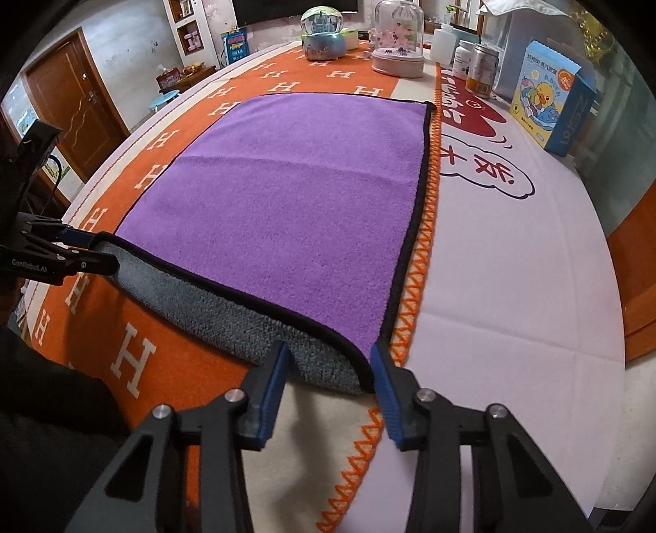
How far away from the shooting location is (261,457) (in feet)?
0.375

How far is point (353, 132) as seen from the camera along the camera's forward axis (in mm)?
231

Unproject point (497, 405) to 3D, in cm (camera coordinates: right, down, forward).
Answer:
(5.7, 4.2, 6.4)

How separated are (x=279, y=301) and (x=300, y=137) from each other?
18.4 cm

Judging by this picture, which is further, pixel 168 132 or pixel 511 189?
pixel 168 132

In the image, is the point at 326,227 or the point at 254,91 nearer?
the point at 326,227

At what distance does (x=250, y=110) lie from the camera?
281 millimetres

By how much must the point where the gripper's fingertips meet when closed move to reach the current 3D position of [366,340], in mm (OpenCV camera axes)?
(20, -4, 9)

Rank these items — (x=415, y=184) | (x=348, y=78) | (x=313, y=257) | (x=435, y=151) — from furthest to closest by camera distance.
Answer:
(x=348, y=78) → (x=435, y=151) → (x=415, y=184) → (x=313, y=257)

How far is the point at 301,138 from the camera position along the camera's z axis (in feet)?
0.761

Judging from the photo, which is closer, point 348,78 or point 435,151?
point 435,151

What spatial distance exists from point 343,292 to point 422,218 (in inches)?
3.47

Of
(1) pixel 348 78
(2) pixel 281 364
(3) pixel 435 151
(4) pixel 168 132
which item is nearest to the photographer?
(2) pixel 281 364

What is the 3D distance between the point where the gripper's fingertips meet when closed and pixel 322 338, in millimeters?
14

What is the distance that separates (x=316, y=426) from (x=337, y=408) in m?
0.015

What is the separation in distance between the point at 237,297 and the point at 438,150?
0.786ft

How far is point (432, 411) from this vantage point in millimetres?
65

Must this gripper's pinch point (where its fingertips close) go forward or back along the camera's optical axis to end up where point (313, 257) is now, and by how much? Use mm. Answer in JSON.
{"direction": "forward", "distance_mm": 37}

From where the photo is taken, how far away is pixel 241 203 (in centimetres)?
19.5

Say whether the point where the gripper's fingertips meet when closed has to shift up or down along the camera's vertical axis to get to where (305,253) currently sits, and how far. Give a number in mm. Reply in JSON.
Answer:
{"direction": "up", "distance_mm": 56}

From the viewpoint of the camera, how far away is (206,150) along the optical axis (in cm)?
24.3

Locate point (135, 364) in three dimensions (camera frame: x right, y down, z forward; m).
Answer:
(-0.147, 0.063, 0.141)

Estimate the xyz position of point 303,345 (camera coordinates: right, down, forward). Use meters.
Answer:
(-0.013, 0.032, 0.123)

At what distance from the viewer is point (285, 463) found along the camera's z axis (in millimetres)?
113

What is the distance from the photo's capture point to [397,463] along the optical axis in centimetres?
11.0

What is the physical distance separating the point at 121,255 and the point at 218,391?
0.148 meters

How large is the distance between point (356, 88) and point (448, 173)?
236mm
